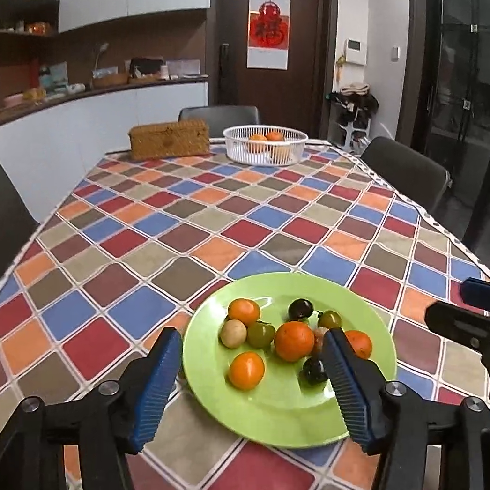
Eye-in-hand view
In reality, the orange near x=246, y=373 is 0.031 metres wide.
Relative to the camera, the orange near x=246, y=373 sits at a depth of 0.241 metres.
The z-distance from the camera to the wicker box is 0.822 metres.
